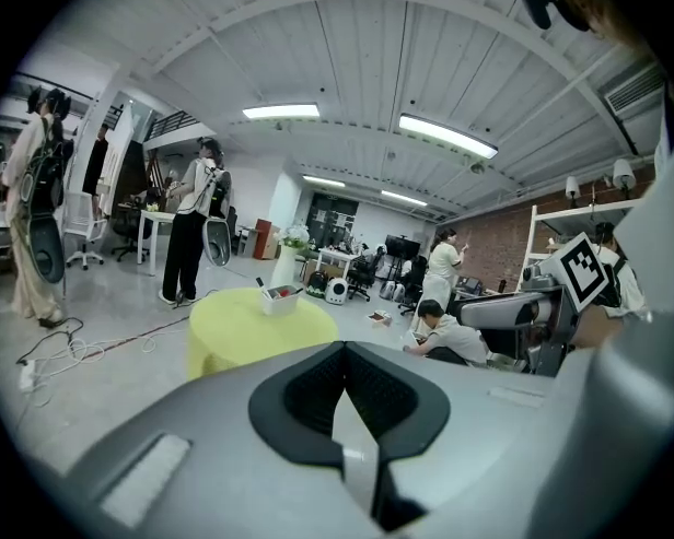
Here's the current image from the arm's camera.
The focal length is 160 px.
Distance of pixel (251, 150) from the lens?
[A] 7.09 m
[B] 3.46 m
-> B
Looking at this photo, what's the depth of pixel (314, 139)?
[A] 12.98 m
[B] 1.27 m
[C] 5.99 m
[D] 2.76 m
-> D
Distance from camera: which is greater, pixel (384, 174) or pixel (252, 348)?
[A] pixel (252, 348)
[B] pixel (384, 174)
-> B
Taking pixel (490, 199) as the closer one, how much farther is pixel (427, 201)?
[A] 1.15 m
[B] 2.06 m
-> A
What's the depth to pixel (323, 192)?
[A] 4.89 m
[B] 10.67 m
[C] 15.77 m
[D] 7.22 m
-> A
